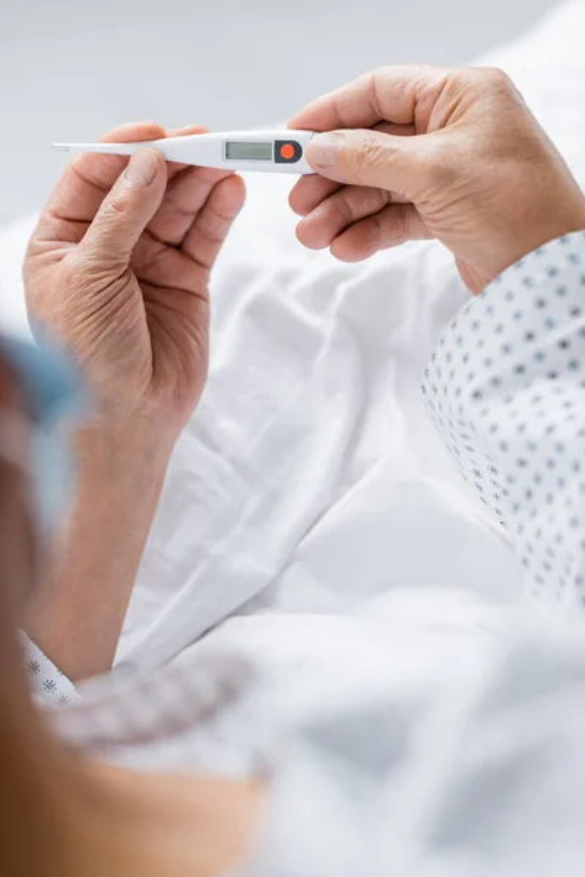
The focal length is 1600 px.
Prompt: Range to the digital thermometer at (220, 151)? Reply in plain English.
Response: 28.5 inches.

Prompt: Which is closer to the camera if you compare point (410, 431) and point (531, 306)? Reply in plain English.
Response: Point (531, 306), it seems.

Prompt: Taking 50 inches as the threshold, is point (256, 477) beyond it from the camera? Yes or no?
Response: No

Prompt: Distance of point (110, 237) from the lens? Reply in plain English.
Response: Estimated at 28.5 inches.

